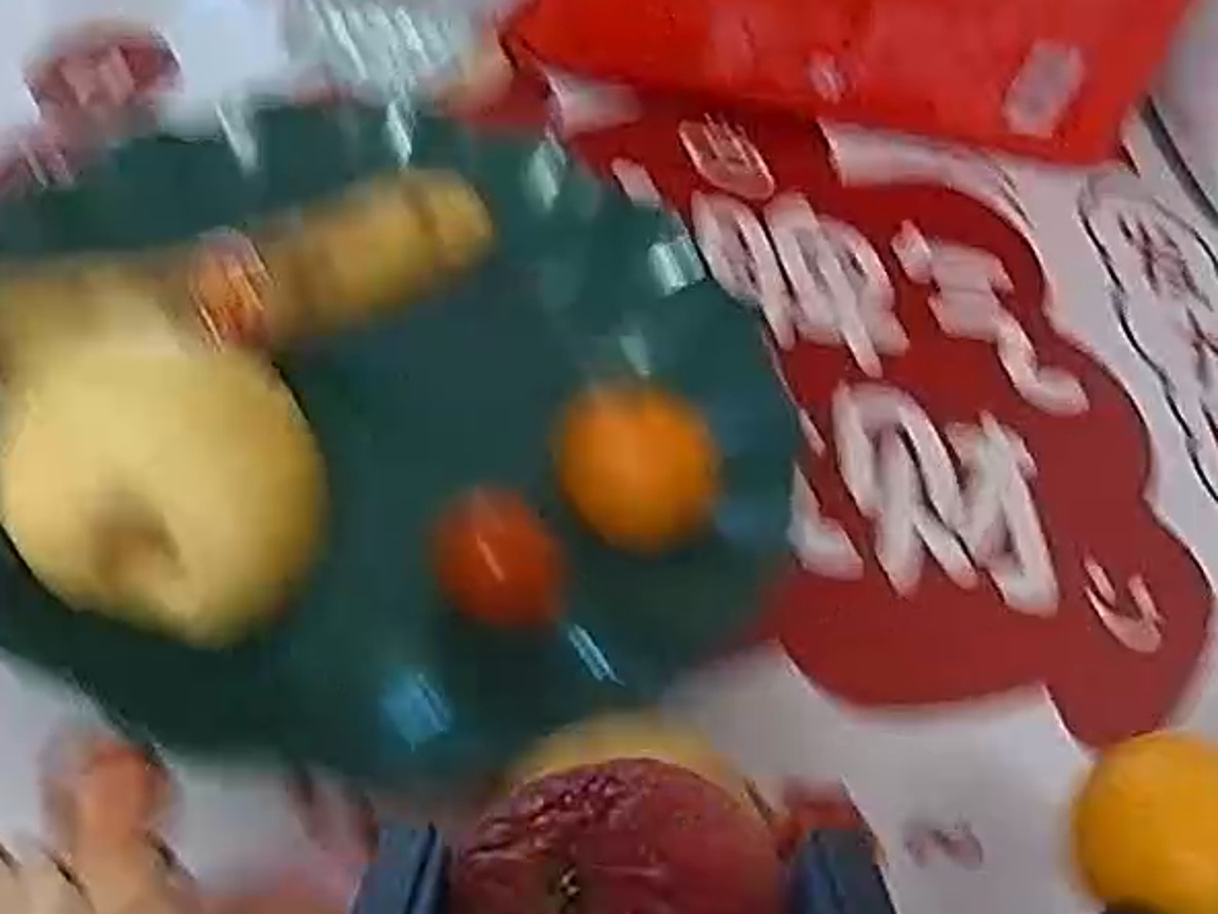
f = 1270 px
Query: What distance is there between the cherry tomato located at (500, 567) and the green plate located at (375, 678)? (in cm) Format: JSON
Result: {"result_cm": 3.9}
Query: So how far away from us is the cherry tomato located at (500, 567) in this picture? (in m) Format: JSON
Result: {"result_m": 0.293}
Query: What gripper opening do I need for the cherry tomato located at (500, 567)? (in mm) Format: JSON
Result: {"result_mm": 30}
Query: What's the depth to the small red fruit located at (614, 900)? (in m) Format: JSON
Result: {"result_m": 0.106}
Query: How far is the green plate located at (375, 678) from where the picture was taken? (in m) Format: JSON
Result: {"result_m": 0.287}
